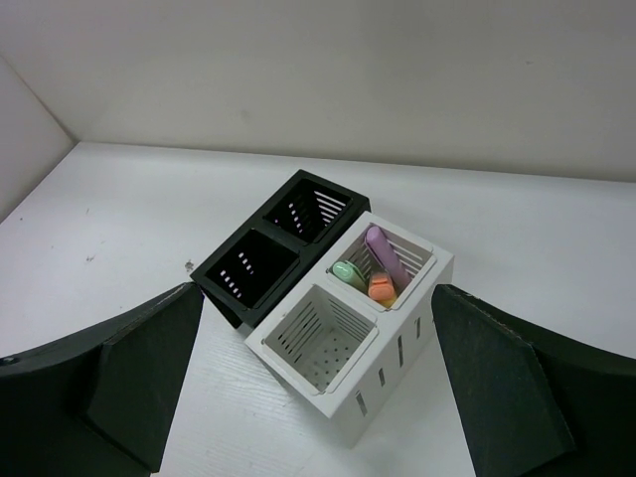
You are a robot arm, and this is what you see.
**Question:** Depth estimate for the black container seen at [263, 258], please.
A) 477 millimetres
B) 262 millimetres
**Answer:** A

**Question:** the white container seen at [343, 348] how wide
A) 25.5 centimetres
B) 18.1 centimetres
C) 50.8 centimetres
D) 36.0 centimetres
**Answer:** B

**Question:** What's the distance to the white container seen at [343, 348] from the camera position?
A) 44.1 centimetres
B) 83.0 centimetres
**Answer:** A

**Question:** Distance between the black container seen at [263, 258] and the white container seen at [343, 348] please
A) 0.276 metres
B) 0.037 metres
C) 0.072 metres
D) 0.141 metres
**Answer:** D

